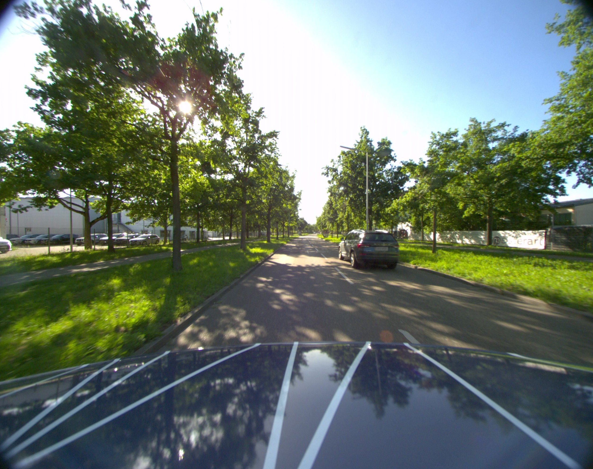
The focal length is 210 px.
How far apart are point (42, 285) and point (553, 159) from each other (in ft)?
73.7

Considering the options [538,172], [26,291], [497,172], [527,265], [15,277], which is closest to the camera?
[26,291]

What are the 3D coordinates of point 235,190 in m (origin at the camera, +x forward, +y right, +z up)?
(17.75, -5.12, 3.62)

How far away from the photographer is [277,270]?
9557 millimetres

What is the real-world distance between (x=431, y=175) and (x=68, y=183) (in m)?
18.3

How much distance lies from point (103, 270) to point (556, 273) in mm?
17565

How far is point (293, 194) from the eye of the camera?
29.9 m

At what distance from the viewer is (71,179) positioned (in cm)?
1022

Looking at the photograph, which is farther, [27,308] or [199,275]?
[199,275]

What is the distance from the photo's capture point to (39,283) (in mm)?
6593

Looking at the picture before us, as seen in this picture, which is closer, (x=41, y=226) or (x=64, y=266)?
(x=64, y=266)

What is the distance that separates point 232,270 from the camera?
27.4ft

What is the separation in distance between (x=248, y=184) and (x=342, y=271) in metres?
8.40

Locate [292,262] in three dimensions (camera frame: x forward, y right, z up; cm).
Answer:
(1215, -26, -158)

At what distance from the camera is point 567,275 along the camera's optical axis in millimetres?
7126

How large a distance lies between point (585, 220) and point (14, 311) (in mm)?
36695

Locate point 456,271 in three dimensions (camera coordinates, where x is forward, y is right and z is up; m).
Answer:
(8.32, 6.19, -1.43)

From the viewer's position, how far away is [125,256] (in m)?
12.8

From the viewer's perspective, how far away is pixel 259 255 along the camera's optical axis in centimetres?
1450

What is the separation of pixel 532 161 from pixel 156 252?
24149mm

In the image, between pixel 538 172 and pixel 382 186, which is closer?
pixel 538 172

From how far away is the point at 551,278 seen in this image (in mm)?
6897

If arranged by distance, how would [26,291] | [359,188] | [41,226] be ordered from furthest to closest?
[41,226] > [359,188] > [26,291]
